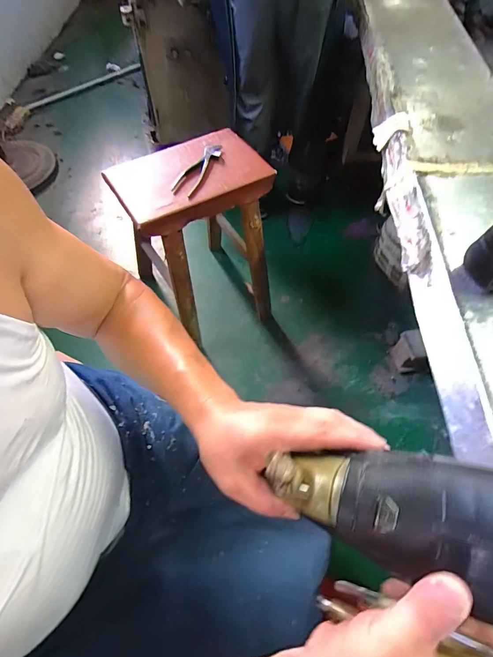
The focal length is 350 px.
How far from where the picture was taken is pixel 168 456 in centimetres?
48.1

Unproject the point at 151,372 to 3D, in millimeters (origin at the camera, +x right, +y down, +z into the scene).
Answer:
(-101, 47, 375)

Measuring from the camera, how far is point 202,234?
139.8cm

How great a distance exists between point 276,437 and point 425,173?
513 millimetres

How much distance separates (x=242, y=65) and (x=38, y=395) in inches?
54.37

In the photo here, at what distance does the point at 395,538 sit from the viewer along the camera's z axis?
0.232m

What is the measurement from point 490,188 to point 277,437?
21.20 inches

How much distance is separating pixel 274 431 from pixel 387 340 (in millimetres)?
948

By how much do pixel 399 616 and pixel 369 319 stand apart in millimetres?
1039

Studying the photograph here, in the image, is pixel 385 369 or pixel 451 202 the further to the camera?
pixel 385 369

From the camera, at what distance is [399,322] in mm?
1128

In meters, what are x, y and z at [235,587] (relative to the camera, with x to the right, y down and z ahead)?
(-0.014, 0.329, 0.447)

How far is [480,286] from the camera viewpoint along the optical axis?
45.0 cm

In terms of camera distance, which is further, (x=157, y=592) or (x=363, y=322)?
(x=363, y=322)

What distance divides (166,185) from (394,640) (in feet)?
2.725

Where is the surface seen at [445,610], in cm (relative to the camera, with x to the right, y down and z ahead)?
(10.8, 15.3, 19.2)

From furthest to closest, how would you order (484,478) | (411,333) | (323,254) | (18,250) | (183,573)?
(323,254) → (411,333) → (183,573) → (18,250) → (484,478)

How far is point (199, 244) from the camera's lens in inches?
55.79

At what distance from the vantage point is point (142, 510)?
1.551ft

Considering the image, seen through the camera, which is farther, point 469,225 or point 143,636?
point 469,225

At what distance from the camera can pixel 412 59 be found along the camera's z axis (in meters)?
0.758

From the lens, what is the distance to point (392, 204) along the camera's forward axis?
575 mm

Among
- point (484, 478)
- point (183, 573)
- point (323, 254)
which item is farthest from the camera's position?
point (323, 254)
